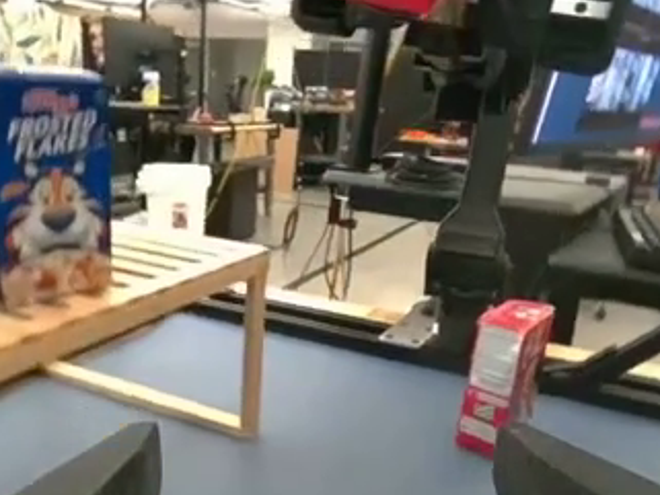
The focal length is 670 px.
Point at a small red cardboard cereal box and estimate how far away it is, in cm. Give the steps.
Pixel: (506, 346)
Edge pixels: (486, 454), (520, 299)
Size in pixels = sqrt((520 - 486)**2 + (454 - 299)**2) = 159 px
Actual size ~ 13.5 cm
Distance = focal length * actual size / size in pixels = 670 * 13.5 / 159 = 56.9 cm
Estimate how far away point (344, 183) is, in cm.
124.8
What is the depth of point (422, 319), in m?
0.840
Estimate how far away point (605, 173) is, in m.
1.426
